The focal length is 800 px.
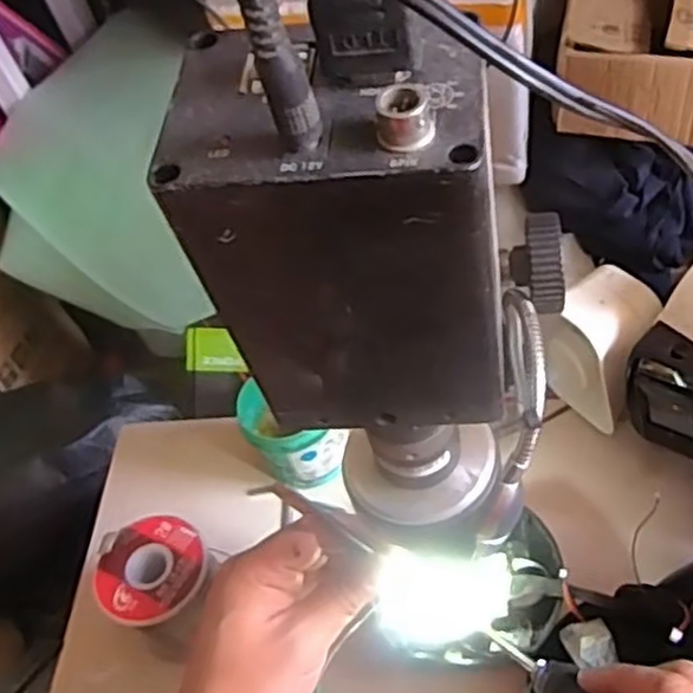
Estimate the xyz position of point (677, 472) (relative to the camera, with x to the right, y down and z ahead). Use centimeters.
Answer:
(21.5, 8.2, 49.2)

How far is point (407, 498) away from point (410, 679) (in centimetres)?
23.1

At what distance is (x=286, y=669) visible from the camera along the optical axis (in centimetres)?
37.4

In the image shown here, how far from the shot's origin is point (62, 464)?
79.8 cm

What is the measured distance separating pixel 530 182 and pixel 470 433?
0.73 m

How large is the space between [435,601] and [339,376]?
410mm

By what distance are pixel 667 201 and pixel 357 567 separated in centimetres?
71.3

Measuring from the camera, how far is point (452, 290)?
0.18 m

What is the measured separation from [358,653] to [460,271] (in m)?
0.36

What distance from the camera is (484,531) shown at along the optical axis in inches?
14.68

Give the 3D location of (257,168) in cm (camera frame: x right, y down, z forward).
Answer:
(-1.6, -3.4, 15.8)

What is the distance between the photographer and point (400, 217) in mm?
159

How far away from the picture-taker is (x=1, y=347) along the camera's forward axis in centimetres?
106.6

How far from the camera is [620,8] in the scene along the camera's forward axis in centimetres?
90.5

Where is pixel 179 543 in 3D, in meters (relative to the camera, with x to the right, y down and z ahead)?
(-0.091, 0.112, 0.466)

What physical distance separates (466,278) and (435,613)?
0.45m

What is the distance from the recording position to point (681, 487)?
484 millimetres

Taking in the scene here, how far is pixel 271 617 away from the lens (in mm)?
384
